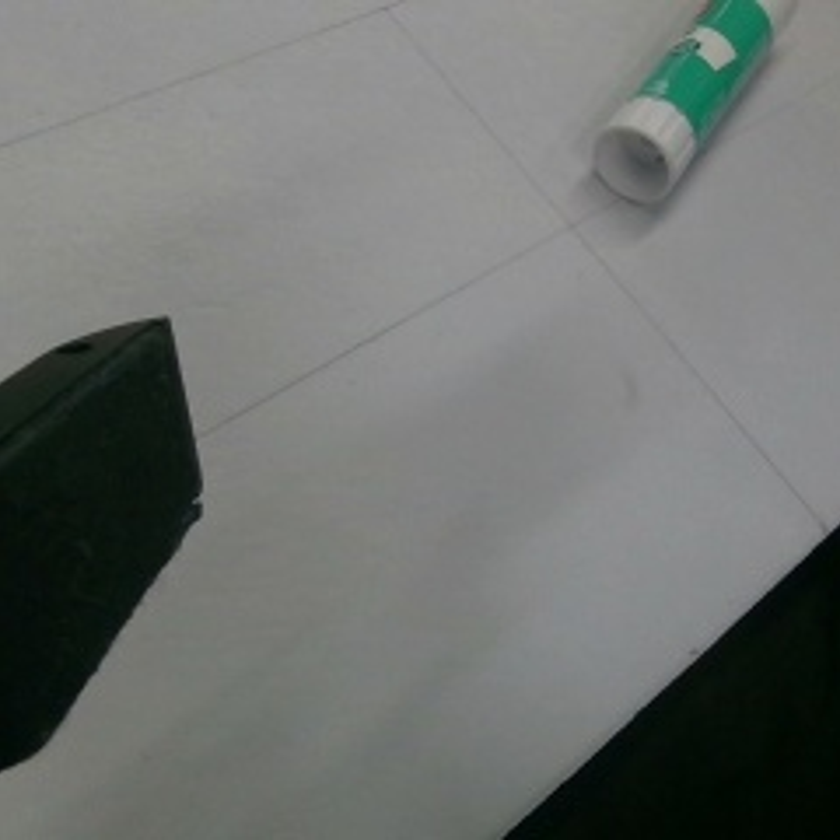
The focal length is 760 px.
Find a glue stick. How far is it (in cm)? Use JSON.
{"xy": [656, 131], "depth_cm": 20.1}
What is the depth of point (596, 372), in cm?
19.7
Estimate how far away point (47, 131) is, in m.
0.19
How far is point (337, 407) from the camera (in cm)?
17.9
